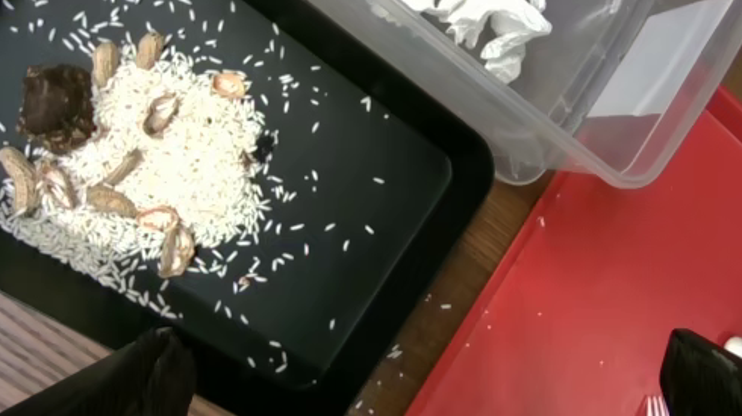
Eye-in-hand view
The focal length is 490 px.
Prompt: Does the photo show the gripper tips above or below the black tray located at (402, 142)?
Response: below

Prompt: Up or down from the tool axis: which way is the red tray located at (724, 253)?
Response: down

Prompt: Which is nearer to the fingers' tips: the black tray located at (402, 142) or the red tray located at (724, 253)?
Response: the black tray

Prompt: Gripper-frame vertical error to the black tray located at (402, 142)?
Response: down 1.5 inches

